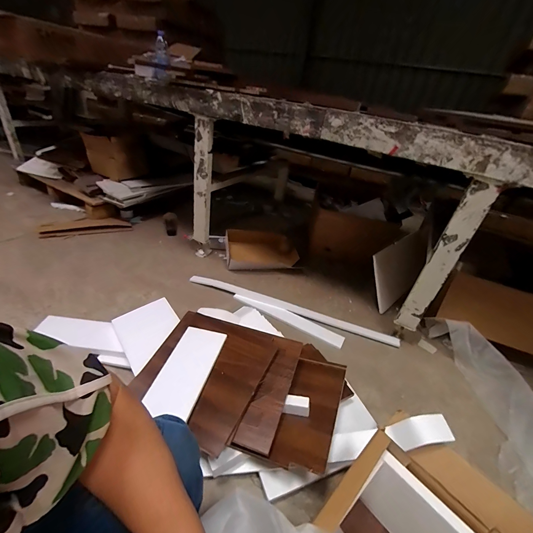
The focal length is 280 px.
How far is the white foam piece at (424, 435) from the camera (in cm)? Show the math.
Edge pixels: (388, 437), (448, 424)
Actual size ≈ 16.0 cm
Size in the image = √((448 - 388)² + (437 - 424)²) = 61 px
Distance = focal length · actual size / size in the image = 280 · 16.0 / 61 = 73.4 cm
